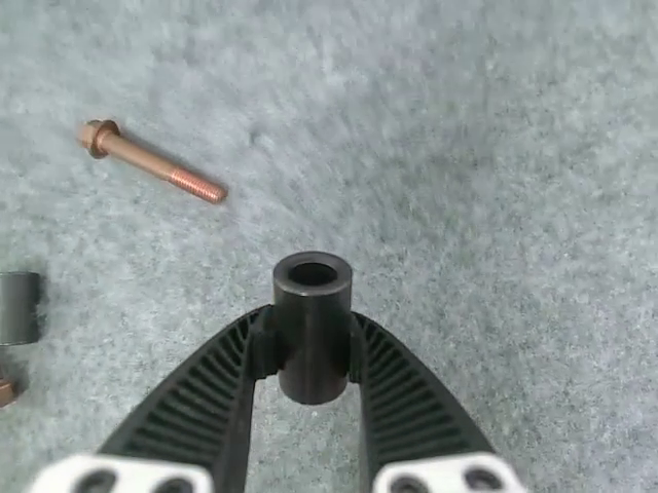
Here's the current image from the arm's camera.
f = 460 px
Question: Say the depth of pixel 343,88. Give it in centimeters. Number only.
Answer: 23.4

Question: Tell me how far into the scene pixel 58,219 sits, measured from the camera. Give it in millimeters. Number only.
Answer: 237

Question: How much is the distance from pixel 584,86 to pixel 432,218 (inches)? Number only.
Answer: 3.8

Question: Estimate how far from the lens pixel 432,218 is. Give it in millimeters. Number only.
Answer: 225

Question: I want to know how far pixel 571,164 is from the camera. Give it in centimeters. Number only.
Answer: 22.3

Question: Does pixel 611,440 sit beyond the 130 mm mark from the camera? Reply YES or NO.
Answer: YES.

